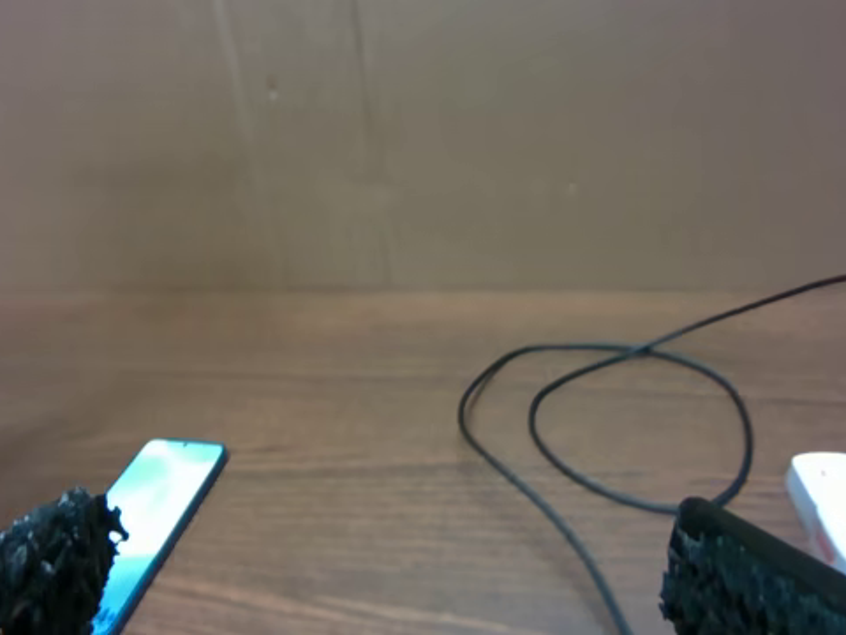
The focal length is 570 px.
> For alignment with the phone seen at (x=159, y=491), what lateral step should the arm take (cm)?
17.6 cm to the left
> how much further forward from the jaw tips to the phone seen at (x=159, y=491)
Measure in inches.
About 10.1 in
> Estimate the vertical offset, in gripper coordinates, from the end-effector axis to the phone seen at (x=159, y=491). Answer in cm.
22.1 cm down
